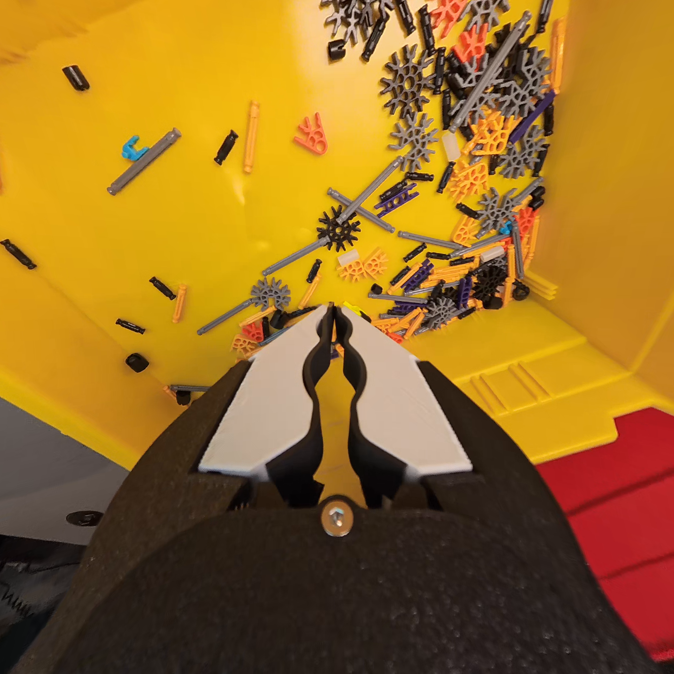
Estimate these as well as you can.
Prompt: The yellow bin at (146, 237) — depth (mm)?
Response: Approximately 138 millimetres.

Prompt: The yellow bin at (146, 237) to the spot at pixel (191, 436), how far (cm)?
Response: I get 11.5 centimetres.

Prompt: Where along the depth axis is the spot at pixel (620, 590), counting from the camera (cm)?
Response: The camera is 12.7 centimetres from the spot at pixel (620, 590).

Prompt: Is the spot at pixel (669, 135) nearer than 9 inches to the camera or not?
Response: yes

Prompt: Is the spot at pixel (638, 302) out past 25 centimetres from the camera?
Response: no

